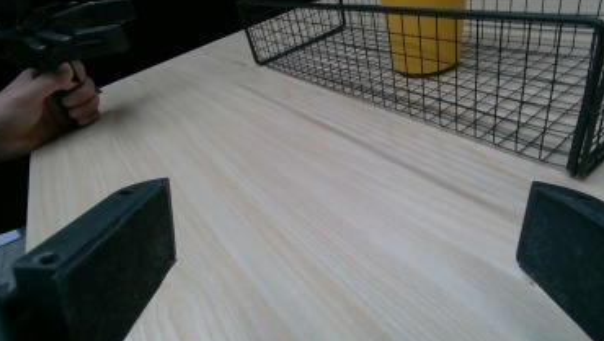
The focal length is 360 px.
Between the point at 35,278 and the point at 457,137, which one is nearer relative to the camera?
the point at 35,278

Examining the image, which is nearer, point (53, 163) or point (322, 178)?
point (322, 178)

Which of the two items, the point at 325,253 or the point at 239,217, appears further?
the point at 239,217

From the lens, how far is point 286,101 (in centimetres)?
34.0

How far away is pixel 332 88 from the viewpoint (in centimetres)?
33.7

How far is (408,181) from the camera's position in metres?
0.206

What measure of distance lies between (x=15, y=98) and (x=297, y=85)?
27.9cm

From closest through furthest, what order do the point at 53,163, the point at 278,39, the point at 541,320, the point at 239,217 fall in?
the point at 541,320 → the point at 239,217 → the point at 53,163 → the point at 278,39

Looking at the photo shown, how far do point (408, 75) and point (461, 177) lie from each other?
148mm

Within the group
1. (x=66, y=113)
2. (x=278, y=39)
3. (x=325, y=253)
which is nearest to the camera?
(x=325, y=253)

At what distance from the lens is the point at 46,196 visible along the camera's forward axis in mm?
304

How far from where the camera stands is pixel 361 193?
0.208 meters

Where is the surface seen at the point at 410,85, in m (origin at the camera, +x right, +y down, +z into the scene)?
(0.094, -0.073, 0.301)

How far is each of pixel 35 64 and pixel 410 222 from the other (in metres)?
0.363

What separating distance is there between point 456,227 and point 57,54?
360 mm

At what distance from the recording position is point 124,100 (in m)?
0.472

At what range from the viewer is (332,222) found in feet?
0.638

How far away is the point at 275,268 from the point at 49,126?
1.212ft

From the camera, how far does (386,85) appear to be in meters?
0.313

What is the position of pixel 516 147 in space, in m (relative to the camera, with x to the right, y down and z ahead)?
(0.126, -0.014, 0.205)

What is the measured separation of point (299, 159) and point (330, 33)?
298mm

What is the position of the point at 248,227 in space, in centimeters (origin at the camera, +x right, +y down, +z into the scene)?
(-3.1, 3.3, 20.9)

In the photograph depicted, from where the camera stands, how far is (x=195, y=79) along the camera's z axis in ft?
1.549
